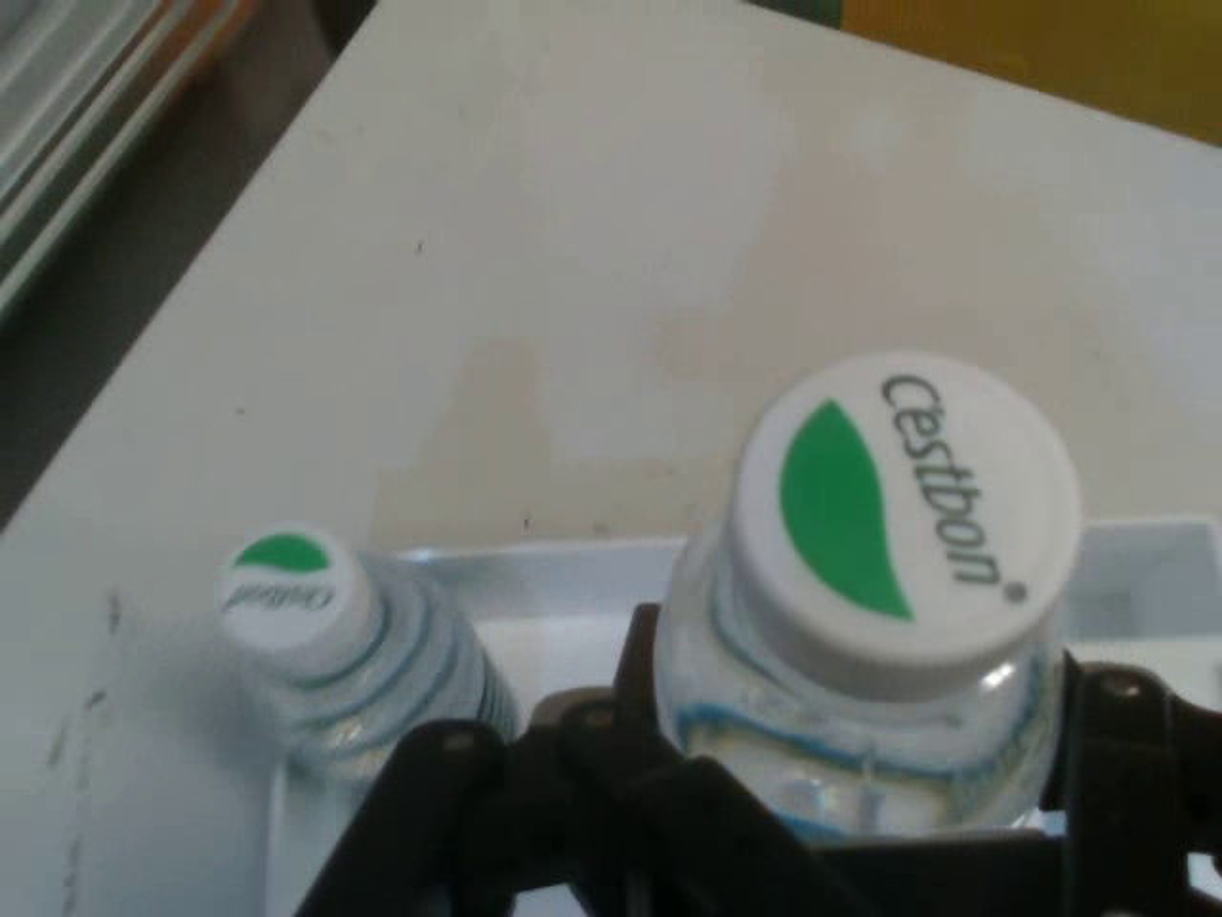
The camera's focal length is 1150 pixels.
Question: Tapping the bottle near (358,648) on its left edge sends it which way, away from the centre or toward the centre of the image?
A: toward the centre B: away from the centre
Answer: A

Question: To slip past the white-and-green cap near (294,593) without contact, should the gripper travel along the left or right part of the frame?
A: right B: left
Answer: A

